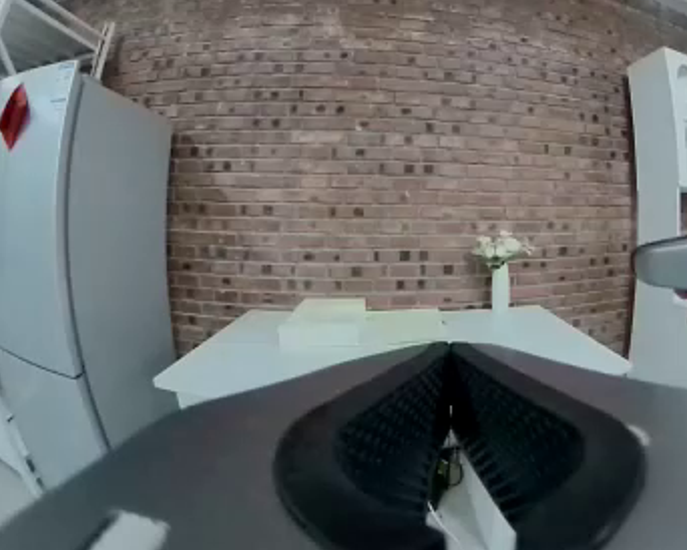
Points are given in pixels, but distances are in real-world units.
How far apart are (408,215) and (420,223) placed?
0.060 m

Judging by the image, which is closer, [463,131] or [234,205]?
[463,131]

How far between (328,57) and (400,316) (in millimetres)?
1126

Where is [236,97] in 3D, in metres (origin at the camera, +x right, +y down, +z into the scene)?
(-0.507, -0.720, 1.206)

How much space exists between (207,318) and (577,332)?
4.805 ft

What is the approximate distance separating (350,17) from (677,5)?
7.317 feet

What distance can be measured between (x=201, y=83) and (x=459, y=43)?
1.176m

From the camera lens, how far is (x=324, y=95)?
1.151m

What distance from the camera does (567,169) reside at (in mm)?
1056

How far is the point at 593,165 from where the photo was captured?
1.030 m

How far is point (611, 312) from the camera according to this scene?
116.2 cm

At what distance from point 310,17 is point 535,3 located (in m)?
1.139

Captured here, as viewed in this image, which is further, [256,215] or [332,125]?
[256,215]

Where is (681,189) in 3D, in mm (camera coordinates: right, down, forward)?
(1414, -290, 725)

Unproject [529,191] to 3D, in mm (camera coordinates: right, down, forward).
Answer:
(792, -344, 1106)

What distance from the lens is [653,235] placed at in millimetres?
902

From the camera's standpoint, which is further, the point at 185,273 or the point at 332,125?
the point at 185,273

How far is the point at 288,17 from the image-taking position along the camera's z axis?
1105 millimetres

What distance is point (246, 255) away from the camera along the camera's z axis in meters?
1.323

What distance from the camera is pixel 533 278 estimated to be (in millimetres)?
1180

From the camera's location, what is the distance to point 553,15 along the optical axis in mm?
895
